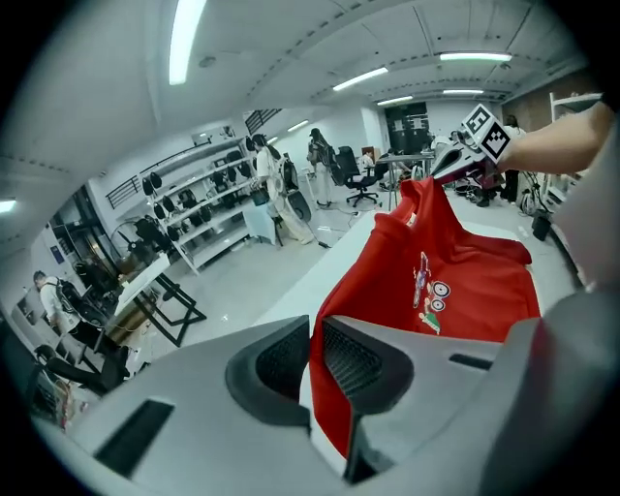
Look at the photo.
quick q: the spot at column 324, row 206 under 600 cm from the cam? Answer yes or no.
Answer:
yes
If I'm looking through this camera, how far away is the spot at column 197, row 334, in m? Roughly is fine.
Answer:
1.15
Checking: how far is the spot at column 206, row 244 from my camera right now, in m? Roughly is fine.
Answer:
2.76
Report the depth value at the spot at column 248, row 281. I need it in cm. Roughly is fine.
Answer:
171
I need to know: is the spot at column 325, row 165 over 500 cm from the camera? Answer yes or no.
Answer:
no
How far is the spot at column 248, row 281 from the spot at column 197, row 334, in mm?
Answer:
849
